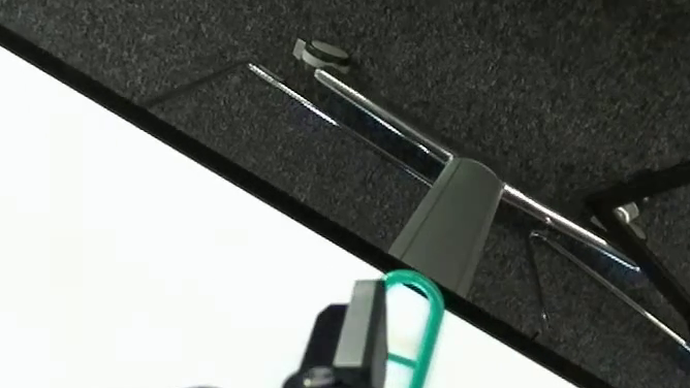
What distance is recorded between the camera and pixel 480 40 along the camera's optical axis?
3.702 ft

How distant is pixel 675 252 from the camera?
1128mm

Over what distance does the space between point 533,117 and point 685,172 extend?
0.860 ft

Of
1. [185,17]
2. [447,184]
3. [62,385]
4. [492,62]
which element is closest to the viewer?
[62,385]

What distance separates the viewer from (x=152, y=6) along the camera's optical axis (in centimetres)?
128.3

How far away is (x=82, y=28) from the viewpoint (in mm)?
1335

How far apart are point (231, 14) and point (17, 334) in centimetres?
78.8

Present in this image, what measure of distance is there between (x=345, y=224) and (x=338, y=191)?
2.34 inches

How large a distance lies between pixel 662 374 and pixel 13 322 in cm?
100.0

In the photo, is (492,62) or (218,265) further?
(492,62)

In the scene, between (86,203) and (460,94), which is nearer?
(86,203)

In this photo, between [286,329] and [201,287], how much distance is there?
0.060m

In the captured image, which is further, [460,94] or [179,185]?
[460,94]

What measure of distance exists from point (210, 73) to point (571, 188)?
61.1 cm

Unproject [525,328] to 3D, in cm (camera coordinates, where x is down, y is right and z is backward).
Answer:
(22.6, 30.2, -123.5)

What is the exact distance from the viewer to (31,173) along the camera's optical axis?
0.509 m

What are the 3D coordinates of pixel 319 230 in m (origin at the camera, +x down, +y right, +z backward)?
(0.022, -0.014, -0.462)

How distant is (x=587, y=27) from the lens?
3.518 feet

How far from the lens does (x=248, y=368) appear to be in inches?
19.75

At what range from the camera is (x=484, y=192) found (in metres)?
0.954

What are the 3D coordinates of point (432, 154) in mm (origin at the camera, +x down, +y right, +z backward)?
(-60, 133, -1141)

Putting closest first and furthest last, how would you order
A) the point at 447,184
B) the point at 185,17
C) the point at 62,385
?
the point at 62,385
the point at 447,184
the point at 185,17

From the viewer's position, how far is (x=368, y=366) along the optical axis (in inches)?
4.85
